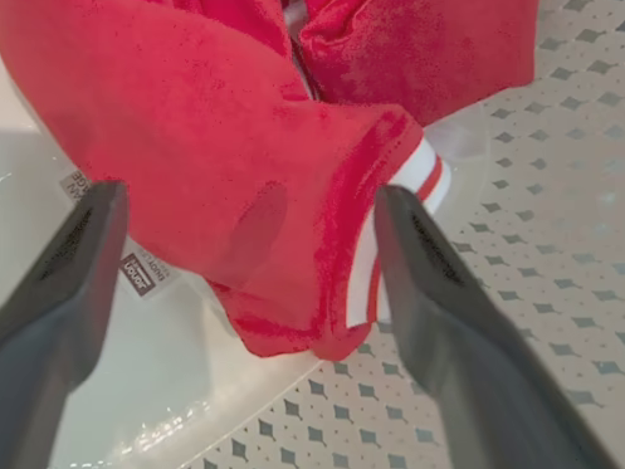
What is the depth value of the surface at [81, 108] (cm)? 15.3 cm.
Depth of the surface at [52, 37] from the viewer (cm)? 14.4 cm.
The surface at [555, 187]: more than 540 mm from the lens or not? No.
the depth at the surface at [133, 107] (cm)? 14.8 cm.
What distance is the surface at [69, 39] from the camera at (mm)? 143 mm.
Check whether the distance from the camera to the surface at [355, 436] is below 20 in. Yes.
